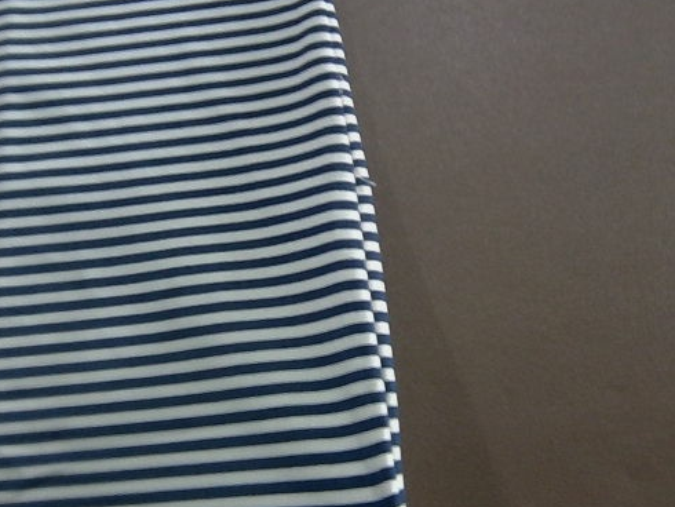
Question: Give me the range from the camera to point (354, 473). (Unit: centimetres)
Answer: 17.4

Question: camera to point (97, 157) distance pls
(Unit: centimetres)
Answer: 21.8

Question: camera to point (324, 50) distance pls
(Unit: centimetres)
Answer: 21.4

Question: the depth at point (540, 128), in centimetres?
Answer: 20.9

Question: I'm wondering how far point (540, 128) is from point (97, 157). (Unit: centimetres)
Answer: 15.0

